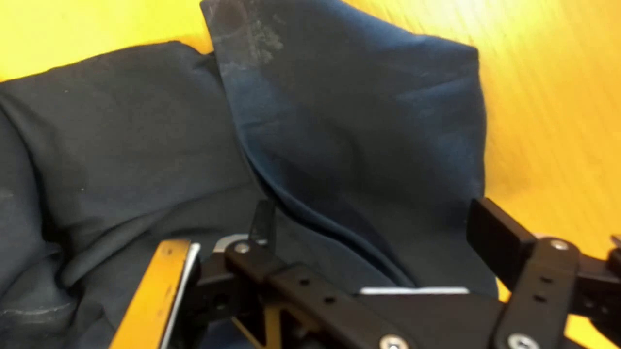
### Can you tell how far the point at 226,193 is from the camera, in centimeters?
20.1

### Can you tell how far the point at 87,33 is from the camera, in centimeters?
20.0

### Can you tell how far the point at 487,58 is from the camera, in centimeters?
18.2

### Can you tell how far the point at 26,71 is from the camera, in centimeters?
20.7

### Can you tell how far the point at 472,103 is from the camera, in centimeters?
16.6

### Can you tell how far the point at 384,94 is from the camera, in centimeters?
17.1

